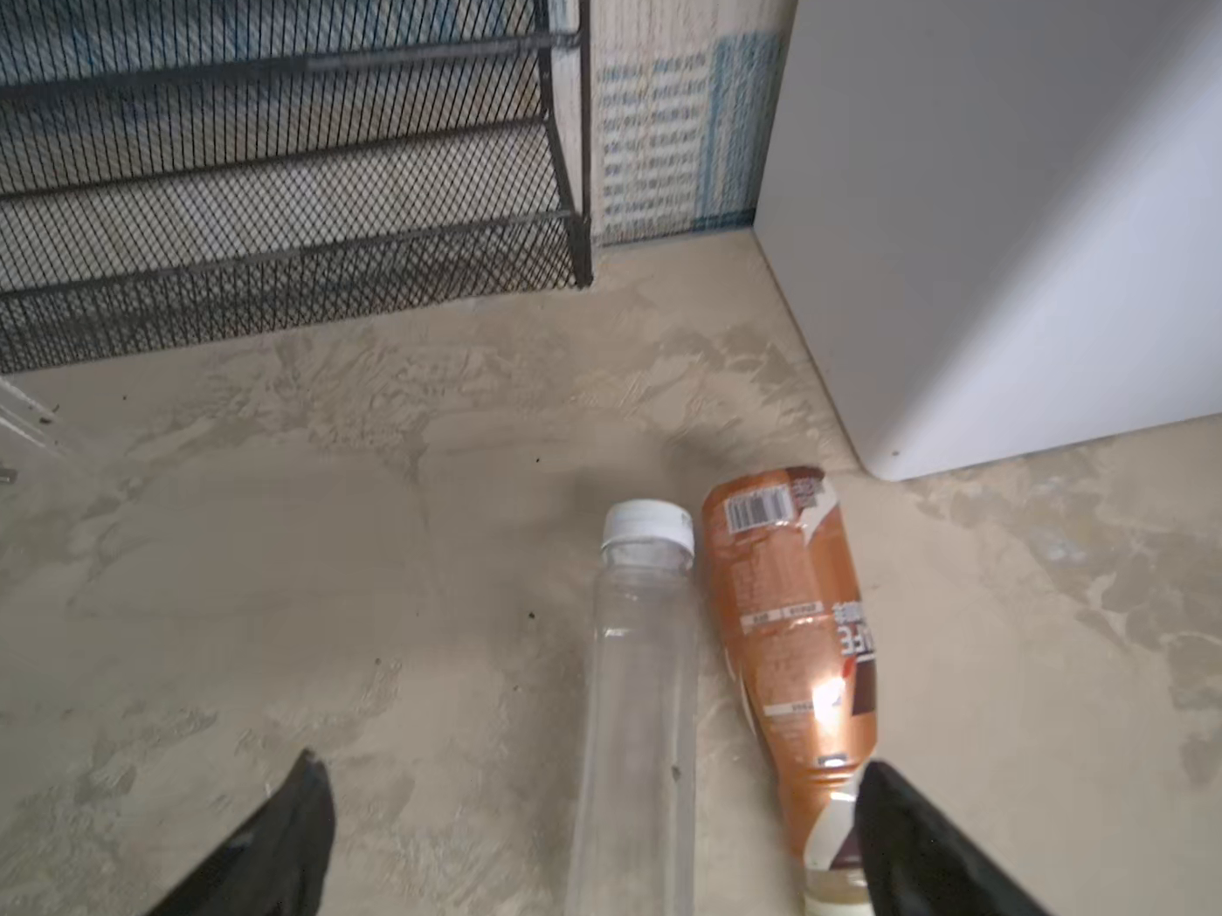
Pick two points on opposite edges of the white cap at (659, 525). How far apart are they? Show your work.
True span ≈ 3.7 cm
Endpoints: (605, 521), (692, 528)
Apparent span = √((692 - 605)² + (528 - 521)²) = 87 px
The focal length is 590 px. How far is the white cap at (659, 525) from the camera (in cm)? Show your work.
Distance = focal length × true span / apparent span = 590 × 3.7 / 87 = 25.1 cm
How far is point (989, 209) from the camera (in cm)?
19.6
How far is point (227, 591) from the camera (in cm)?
29.0
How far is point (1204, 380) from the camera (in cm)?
27.0
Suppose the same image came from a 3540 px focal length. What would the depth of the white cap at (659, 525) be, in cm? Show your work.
Distance = focal length × true span / apparent span = 3540 × 3.7 / 87 = 150.6 cm
